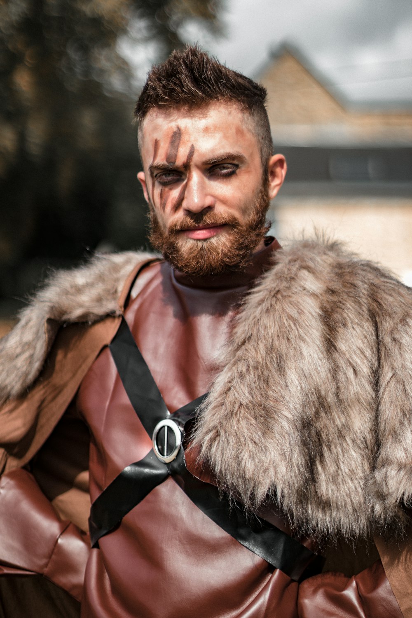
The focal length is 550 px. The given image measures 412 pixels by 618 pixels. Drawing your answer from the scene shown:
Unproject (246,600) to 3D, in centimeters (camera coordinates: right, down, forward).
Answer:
(9, 63, 118)

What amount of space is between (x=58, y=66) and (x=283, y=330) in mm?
5707

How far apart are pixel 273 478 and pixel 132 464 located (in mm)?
375

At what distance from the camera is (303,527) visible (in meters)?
1.16

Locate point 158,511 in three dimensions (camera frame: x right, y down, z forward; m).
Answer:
(-0.11, 0.47, 1.26)

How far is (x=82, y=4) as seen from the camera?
5602 mm

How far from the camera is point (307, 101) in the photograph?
12.9 m

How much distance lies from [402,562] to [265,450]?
35 cm

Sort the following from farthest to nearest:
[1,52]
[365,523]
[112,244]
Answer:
[112,244] > [1,52] > [365,523]

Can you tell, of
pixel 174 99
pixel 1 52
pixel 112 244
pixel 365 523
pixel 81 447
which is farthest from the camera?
pixel 112 244

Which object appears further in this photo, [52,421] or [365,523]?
[52,421]

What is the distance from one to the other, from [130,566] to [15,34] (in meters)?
5.63

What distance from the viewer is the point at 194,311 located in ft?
4.75

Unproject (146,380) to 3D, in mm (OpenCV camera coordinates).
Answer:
(-152, 181, 1381)

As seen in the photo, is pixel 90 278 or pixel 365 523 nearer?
pixel 365 523

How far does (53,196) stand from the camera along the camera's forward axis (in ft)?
22.2

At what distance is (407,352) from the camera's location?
3.76ft

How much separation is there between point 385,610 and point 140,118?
128cm

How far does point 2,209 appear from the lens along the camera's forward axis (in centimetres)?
640

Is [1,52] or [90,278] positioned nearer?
[90,278]

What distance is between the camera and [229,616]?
3.85 ft

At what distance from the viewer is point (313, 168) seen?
11.7 metres

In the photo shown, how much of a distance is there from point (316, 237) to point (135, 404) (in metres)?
0.68
